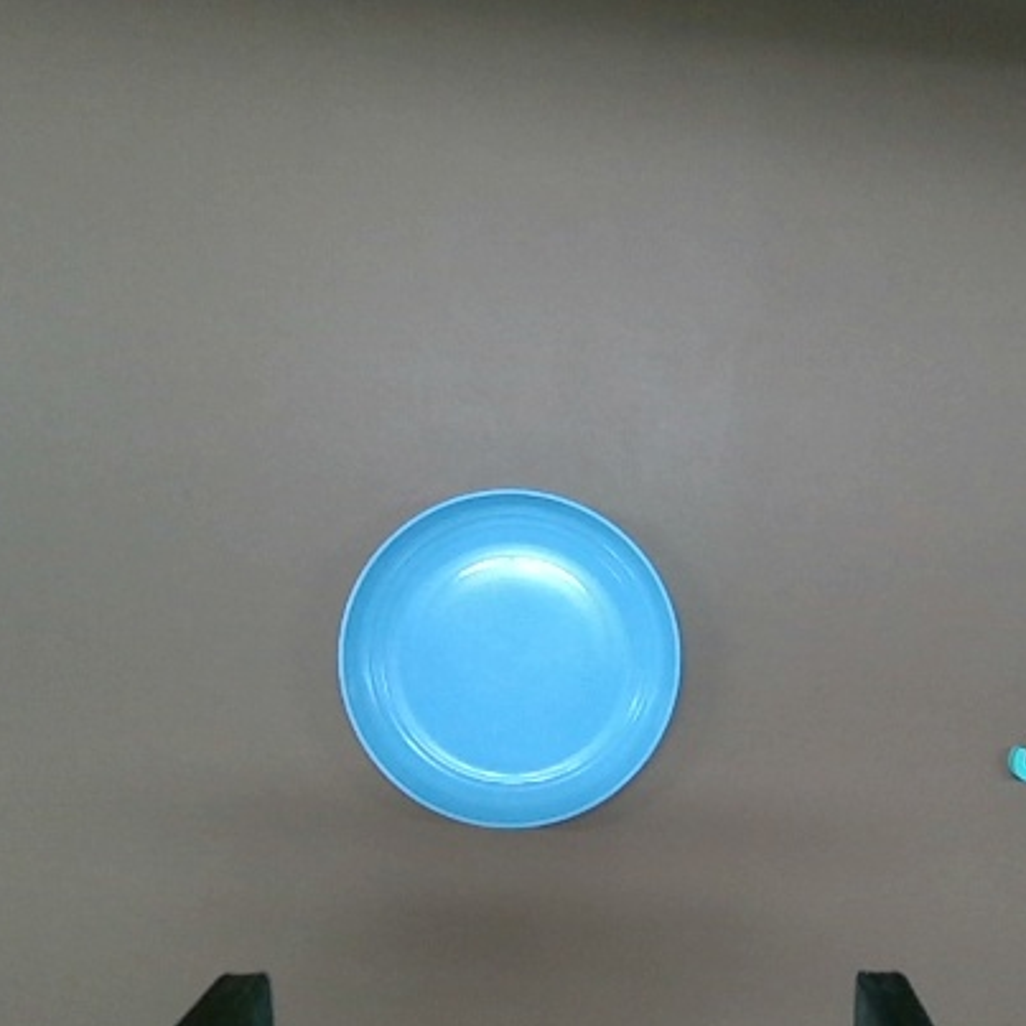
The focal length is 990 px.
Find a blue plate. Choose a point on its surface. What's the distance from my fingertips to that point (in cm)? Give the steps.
Where the fingertips would meet: at (567, 992), depth ≈ 16.4 cm
Blue plate: at (513, 655), depth ≈ 59.2 cm
Forward = object depth − fingertip depth = 59.2 − 16.4 = 42.8 cm
Right of the fingertips ≈ -5.9 cm
Down from the fingertips ≈ -4.1 cm
Straight-line distance = √(forward² + right² + down²) = √(42.8² + (-5.9)² + (-4.1)²) = 43.4 cm
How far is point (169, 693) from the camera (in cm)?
58.9
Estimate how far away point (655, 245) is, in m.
0.591
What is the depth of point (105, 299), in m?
0.576
